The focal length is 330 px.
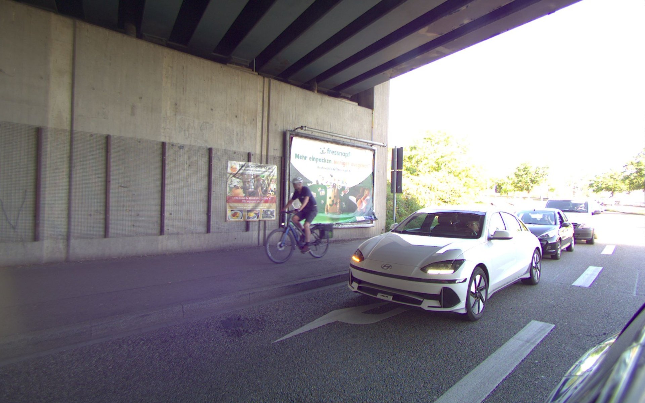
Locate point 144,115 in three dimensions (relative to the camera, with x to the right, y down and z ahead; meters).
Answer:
(-3.71, -1.70, 7.15)

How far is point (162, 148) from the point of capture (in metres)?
7.38

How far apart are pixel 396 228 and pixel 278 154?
179 inches

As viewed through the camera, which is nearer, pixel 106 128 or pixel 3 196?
pixel 3 196

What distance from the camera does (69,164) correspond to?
6335mm

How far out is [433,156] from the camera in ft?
189

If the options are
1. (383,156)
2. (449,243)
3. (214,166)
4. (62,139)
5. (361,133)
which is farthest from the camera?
(383,156)

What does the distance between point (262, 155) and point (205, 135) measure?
1.63m

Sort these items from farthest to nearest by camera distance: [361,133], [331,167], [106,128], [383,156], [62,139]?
1. [383,156]
2. [361,133]
3. [331,167]
4. [106,128]
5. [62,139]

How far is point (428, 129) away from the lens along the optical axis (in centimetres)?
6378

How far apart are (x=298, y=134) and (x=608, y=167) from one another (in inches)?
2777

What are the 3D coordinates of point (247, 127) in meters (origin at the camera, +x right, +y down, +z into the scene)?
(-1.84, -1.76, 8.73)

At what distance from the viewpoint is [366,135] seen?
38.5ft

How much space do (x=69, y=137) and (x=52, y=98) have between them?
721mm

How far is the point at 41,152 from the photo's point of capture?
19.9 feet

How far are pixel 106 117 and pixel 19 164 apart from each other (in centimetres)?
163

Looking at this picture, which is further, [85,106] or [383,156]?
[383,156]

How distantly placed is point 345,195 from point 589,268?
254 inches

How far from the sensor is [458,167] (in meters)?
54.4

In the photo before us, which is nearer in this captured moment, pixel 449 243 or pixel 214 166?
pixel 449 243

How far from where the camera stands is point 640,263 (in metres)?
8.41

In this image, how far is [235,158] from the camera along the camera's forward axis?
8509mm

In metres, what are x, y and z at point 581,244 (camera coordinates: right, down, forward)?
(9.63, 1.67, 12.23)
